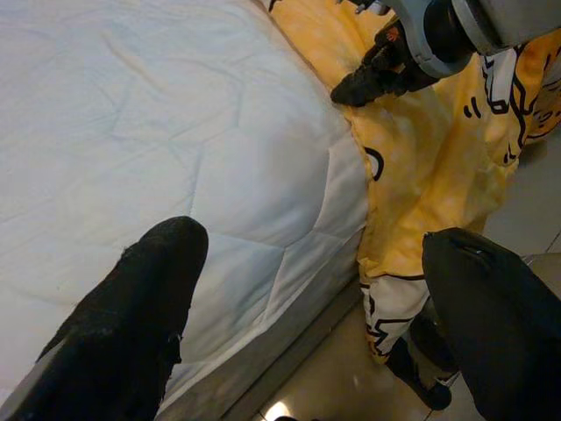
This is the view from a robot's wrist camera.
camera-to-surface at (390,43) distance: 270mm.
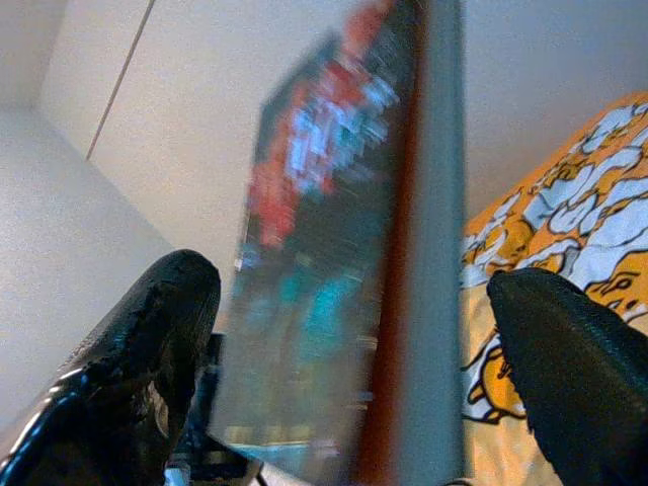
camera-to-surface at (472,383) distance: 530mm.
